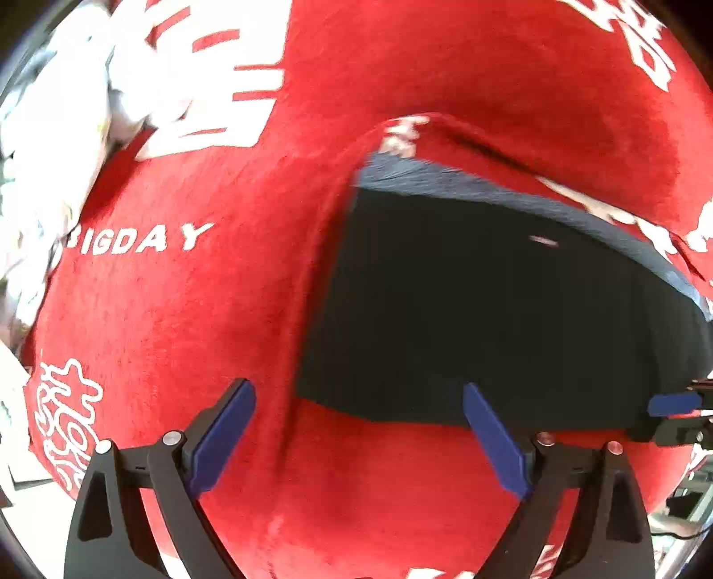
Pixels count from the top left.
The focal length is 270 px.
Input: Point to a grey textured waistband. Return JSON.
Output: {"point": [475, 186]}
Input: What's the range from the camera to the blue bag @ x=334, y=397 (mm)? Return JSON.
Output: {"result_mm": null}
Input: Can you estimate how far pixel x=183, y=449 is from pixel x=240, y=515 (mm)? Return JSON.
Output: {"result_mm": 134}
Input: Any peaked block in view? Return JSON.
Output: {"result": false}
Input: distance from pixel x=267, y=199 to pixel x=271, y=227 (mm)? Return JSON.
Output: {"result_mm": 30}
